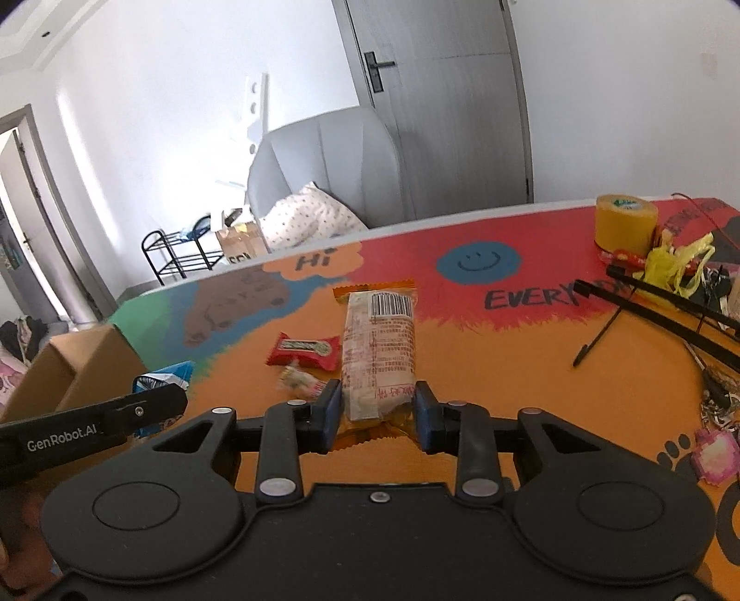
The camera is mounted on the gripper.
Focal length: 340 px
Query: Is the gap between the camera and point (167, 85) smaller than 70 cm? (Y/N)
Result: N
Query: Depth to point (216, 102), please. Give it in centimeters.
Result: about 160.1 cm
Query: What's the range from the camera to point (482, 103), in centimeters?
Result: about 157.7 cm
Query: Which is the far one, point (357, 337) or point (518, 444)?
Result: point (357, 337)
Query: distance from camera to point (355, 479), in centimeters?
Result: about 20.7 cm
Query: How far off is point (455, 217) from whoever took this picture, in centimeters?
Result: about 48.7 cm
